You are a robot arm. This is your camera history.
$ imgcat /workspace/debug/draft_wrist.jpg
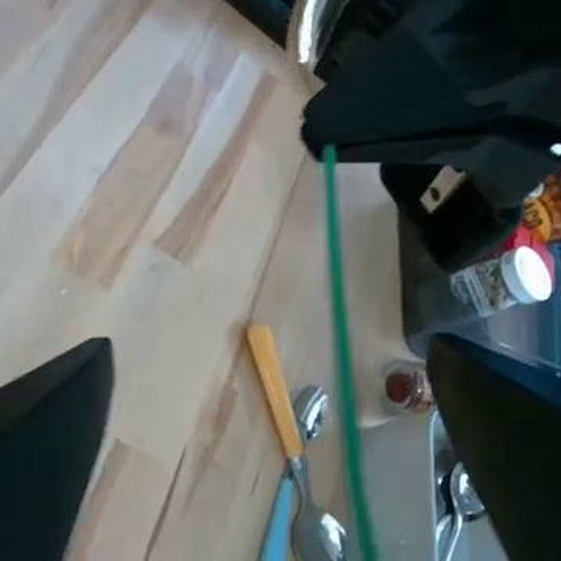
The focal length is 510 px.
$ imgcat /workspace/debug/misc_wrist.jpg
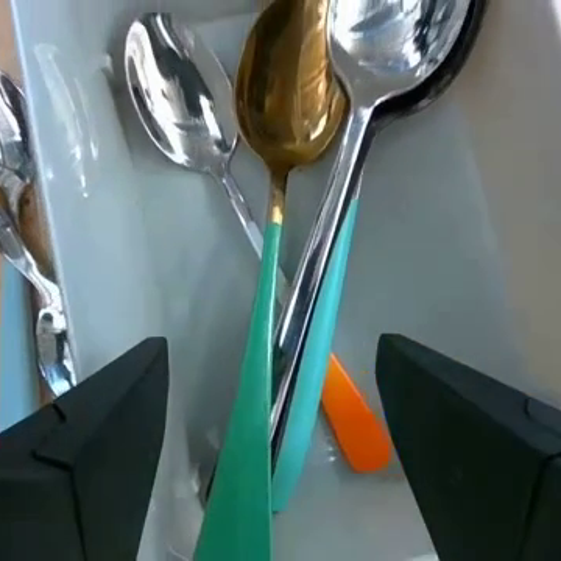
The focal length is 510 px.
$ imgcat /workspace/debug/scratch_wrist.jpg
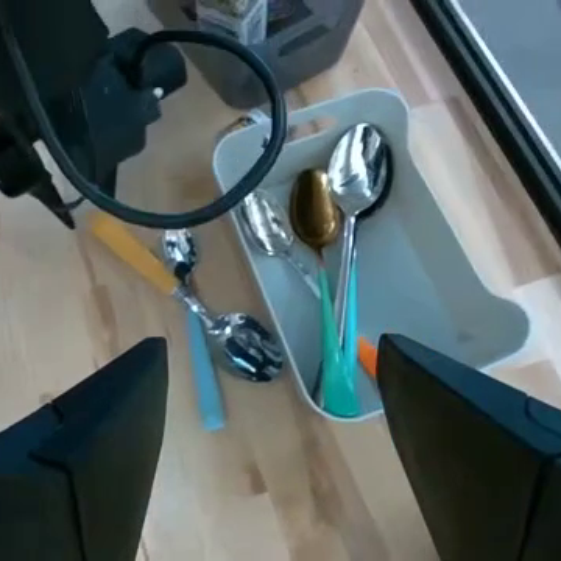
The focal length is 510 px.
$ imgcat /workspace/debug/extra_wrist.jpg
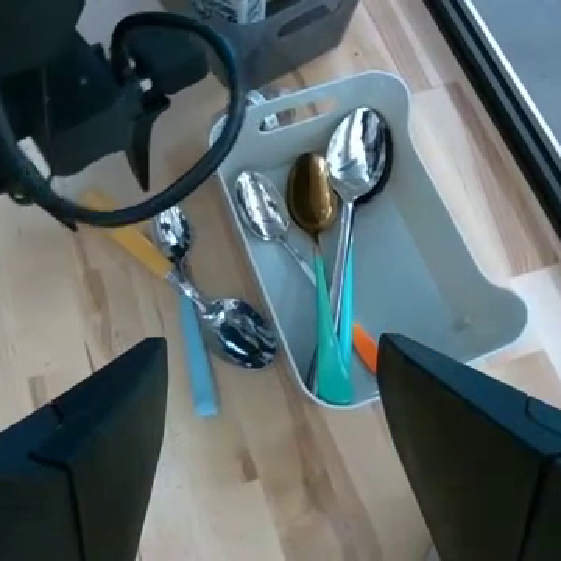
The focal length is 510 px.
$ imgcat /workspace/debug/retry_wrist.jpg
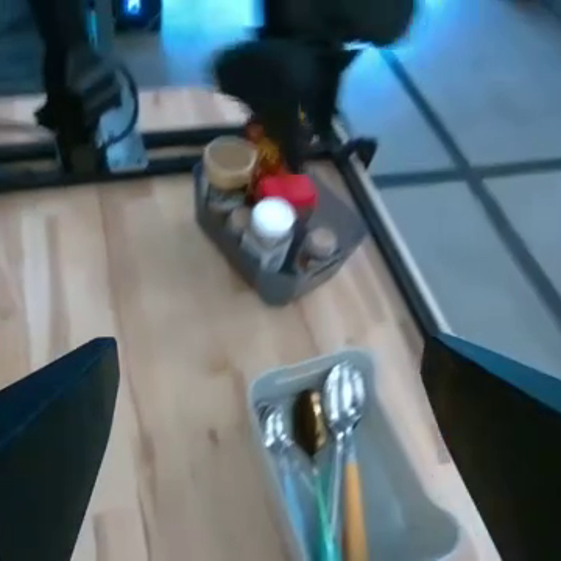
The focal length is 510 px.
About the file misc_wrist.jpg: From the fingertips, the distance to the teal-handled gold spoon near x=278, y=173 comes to 0.082 m.
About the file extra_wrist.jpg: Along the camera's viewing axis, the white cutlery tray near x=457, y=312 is 0.349 m out.
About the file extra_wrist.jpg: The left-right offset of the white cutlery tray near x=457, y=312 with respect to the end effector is 0.141 m to the right.
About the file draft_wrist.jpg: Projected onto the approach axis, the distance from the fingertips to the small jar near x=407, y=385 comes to 0.251 m.
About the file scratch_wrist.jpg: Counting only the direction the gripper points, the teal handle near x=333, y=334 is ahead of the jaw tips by 0.192 m.
